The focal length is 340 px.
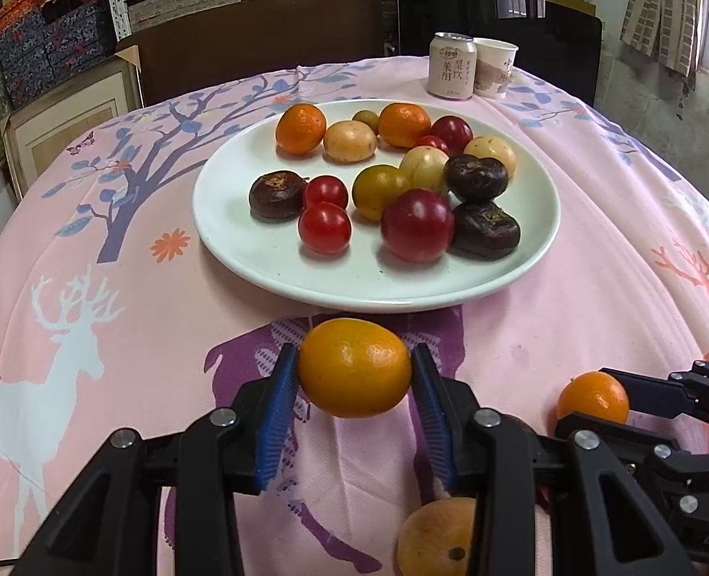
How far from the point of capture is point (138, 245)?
0.23 m

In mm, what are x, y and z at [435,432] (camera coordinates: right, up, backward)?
(21, -39, -83)

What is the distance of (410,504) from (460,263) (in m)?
0.13

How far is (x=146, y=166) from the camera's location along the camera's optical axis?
0.31 m

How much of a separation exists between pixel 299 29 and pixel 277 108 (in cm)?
76.0

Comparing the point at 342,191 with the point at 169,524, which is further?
the point at 342,191

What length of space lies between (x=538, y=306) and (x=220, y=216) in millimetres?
207

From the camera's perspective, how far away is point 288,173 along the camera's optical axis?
224 millimetres

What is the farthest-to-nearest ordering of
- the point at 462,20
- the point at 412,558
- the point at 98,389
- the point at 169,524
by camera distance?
the point at 462,20 > the point at 98,389 > the point at 169,524 > the point at 412,558

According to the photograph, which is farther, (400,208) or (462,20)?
(462,20)

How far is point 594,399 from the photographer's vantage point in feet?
0.38

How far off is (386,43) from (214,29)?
1.908 ft

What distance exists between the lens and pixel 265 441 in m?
0.08

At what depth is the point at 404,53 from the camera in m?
0.92

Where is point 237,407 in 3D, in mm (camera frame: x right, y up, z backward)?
(-32, -33, -87)

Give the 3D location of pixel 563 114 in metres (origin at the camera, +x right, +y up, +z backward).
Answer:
(0.289, 0.234, -0.359)

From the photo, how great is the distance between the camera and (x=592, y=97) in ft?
3.51

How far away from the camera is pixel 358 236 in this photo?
0.21m

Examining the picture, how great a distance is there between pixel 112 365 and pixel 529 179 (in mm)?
313

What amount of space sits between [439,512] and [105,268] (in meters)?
0.27

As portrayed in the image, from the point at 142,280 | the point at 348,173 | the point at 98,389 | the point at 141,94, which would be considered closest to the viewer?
the point at 98,389

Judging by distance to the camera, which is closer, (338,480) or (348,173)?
(338,480)

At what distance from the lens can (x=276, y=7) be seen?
782 mm
